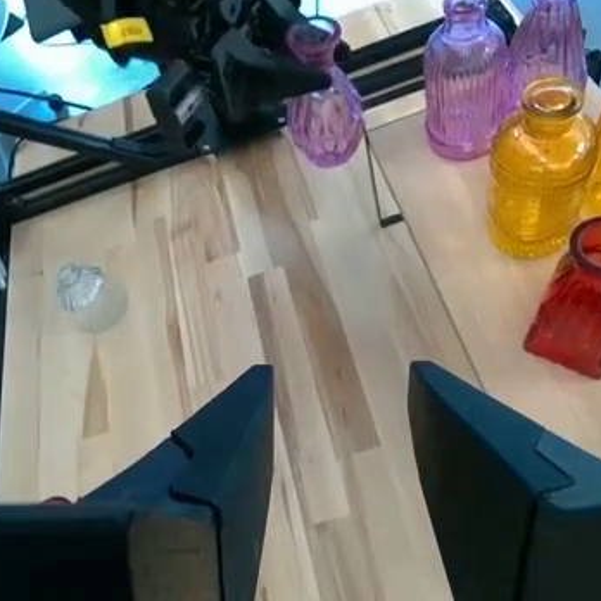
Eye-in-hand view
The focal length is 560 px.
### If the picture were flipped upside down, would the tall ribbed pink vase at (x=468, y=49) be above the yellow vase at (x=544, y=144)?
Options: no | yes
no

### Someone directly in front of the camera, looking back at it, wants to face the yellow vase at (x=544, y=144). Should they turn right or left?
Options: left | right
left

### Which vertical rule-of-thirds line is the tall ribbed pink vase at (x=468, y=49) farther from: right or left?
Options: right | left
left

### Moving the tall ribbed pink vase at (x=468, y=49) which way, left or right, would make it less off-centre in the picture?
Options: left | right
left

